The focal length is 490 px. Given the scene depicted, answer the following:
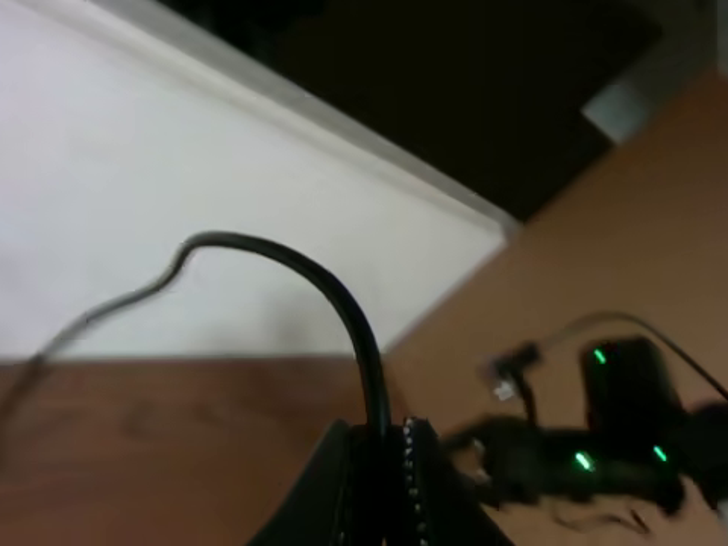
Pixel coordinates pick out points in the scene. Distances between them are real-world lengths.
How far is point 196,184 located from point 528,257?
63.1 cm

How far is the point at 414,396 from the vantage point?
38.07 inches

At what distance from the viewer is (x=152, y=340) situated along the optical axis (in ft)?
2.000

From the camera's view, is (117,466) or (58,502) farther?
(117,466)

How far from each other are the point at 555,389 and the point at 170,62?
2.465 feet

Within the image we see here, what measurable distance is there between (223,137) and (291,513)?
40.4 cm

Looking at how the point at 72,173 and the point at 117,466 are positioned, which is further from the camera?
the point at 117,466

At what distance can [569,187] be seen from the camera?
869mm

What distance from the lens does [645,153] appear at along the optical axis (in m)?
0.811

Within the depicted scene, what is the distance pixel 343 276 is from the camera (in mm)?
706

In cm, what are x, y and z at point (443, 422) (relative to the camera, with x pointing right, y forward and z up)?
(15.1, 92.6, -28.2)

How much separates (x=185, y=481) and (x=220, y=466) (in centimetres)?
5.2

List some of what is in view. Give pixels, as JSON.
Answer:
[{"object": "black cable", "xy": [290, 264]}]

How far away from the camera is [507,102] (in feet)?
2.451

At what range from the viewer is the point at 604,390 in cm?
40.2

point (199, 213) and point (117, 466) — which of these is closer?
point (199, 213)

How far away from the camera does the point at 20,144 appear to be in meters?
0.346

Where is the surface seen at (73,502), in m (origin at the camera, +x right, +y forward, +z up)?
(-0.270, 0.463, -0.214)
